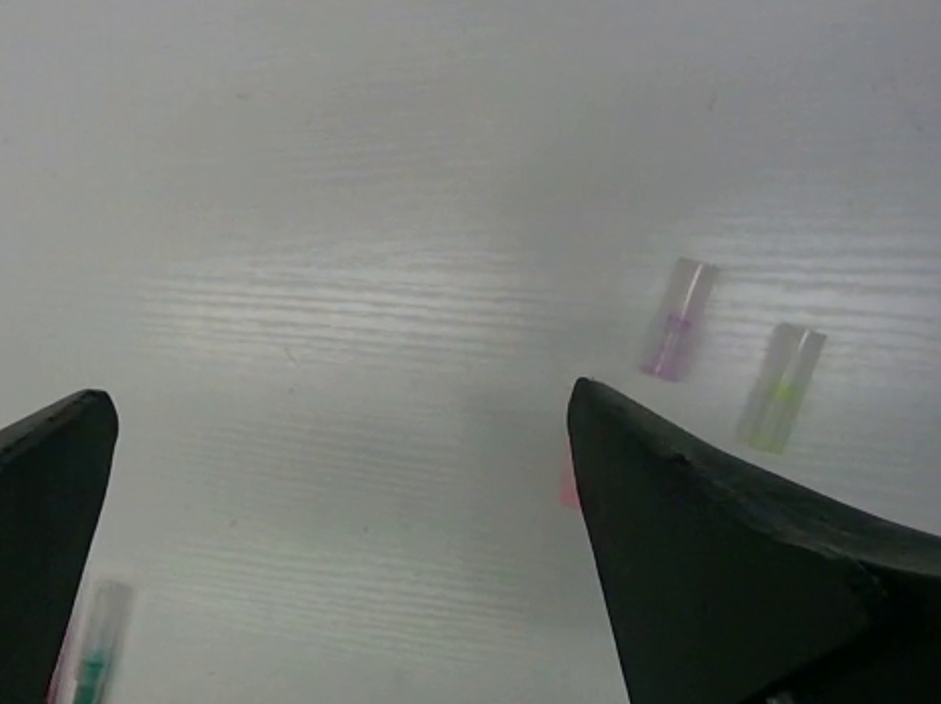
1. Please find the distance between the blue pen at pixel 111,606 and the gripper's fingertips. Use m. No need to be exact. Return JSON.
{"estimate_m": 0.22}
